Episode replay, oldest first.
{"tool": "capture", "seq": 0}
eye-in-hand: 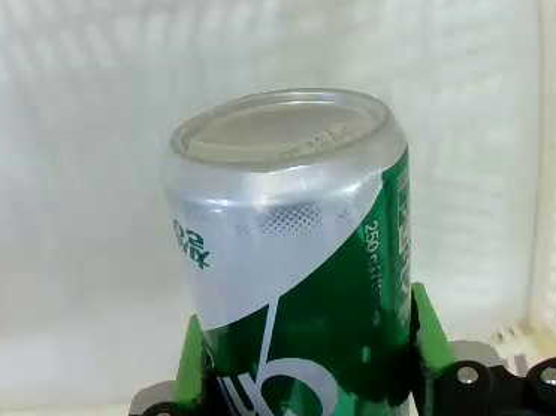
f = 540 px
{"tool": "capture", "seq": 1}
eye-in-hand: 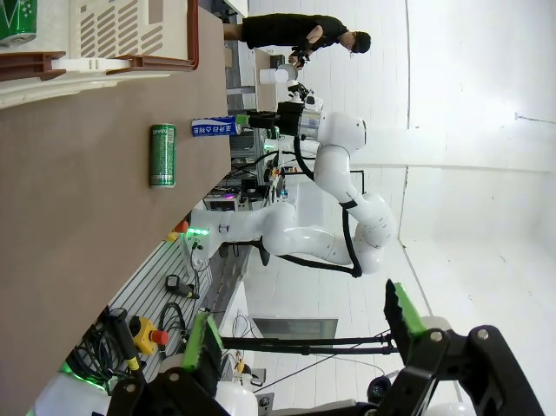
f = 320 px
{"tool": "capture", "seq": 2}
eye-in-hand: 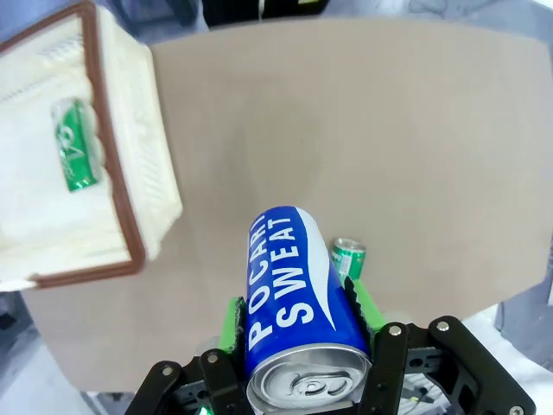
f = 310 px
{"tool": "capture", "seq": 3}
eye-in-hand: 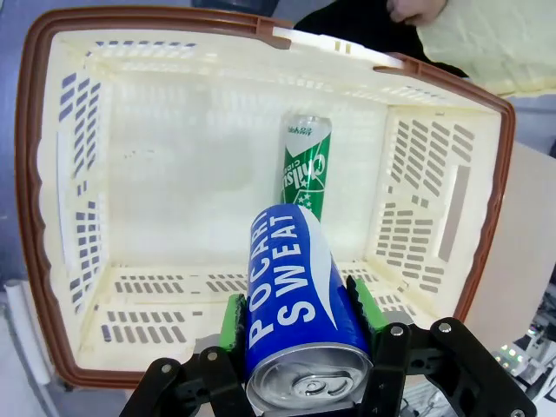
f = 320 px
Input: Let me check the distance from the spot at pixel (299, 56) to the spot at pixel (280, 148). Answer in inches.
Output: 7.2 inches.
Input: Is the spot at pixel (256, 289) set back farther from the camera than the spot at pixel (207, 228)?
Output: No.
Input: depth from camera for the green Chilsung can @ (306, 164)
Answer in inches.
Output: 13.7 inches.
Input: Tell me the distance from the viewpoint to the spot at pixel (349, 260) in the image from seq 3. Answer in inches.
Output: 18.0 inches.
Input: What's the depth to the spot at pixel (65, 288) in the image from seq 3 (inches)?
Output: 7.6 inches.
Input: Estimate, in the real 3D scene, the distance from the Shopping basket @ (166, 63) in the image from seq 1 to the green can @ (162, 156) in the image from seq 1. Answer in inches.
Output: 14.5 inches.
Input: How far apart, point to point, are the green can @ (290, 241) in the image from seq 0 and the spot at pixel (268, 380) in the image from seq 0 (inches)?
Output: 1.3 inches.
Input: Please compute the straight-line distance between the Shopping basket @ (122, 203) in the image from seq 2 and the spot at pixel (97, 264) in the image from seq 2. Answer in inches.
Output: 2.8 inches.
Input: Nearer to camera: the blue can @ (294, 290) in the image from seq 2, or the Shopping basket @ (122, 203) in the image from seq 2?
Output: The blue can.
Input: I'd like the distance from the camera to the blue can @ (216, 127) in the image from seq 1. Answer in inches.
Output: 32.0 inches.
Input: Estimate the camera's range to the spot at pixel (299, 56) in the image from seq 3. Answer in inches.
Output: 8.0 inches.
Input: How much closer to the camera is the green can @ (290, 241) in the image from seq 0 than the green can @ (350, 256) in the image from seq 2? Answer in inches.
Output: 14.2 inches.
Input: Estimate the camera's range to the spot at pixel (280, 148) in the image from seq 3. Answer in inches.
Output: 15.1 inches.
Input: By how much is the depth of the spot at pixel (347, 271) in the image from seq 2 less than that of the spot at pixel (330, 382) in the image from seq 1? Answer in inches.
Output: 80.1 inches.
